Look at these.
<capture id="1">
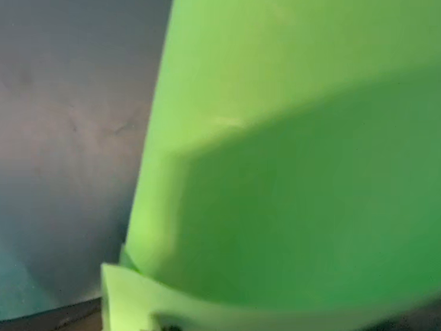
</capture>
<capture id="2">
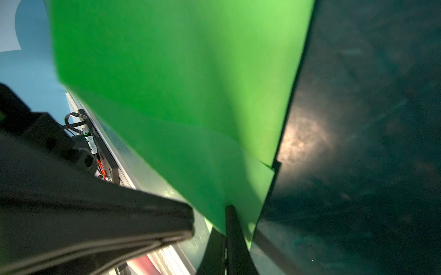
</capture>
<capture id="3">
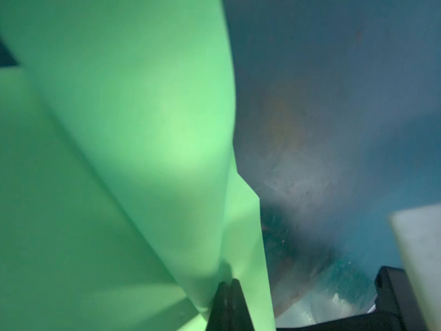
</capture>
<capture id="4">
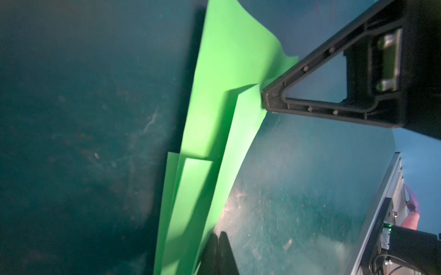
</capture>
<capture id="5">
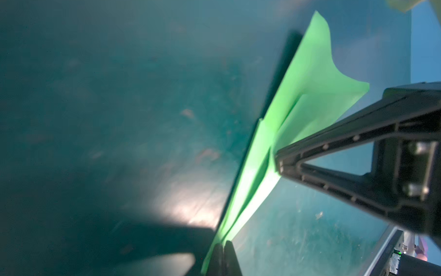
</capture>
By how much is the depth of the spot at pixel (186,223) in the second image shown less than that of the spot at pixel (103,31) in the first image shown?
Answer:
1.7 inches
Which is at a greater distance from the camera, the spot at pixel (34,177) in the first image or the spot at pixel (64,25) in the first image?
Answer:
the spot at pixel (34,177) in the first image
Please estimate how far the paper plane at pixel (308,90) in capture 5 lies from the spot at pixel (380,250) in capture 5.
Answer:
roughly 13.3 inches
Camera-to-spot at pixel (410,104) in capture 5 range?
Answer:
roughly 3.2 inches
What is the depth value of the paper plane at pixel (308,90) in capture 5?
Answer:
roughly 5.6 inches
